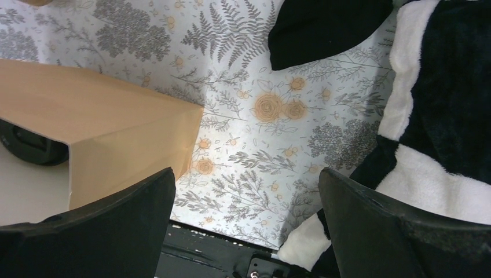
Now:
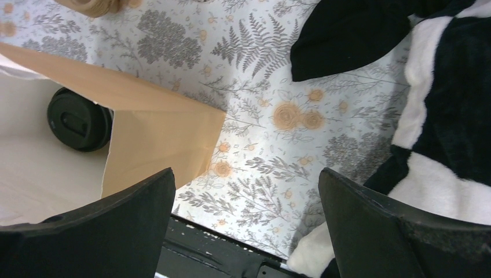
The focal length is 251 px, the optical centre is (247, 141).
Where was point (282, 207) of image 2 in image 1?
[269, 199]
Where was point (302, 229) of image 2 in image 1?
[290, 219]
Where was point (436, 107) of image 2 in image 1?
[424, 98]
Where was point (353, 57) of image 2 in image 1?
[334, 41]
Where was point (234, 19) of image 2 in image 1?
[203, 3]
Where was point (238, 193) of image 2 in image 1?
[223, 189]
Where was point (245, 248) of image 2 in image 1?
[234, 243]
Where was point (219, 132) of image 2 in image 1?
[198, 128]
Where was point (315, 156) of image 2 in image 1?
[299, 146]
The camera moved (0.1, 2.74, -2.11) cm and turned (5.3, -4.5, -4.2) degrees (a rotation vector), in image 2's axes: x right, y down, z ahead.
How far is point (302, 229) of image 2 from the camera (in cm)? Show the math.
Same point in image 1: (290, 219)
Lens distortion: small
Corrected for the turn = (290, 219) rotated by (-5.3, 4.5, 4.2) degrees = (305, 251)
Disparity in y = 251 - 229 = 22 px
Pixels from centre = 251 - 141 = 110 px
Depth = (focal length · move down - pixels from centre · move ahead) / disparity = (251 · 2.74 - 110 · (-2.11)) / 22 = (687.74 - (-232.1)) / 22 = 919.84 / 22 = 41.8 cm
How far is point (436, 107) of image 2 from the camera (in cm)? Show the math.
Same point in image 1: (424, 98)
Lens distortion: small
Corrected for the turn = (424, 98) rotated by (-5.3, 4.5, 4.2) degrees = (455, 134)
Disparity in y = 134 - 107 = 27 px
Pixels from centre = 134 - 141 = -7 px
Depth = (focal length · move down - pixels from centre · move ahead) / disparity = (251 · 2.74 - (-7) · (-2.11)) / 27 = (687.74 - 14.77) / 27 = 672.97 / 27 = 24.9 cm
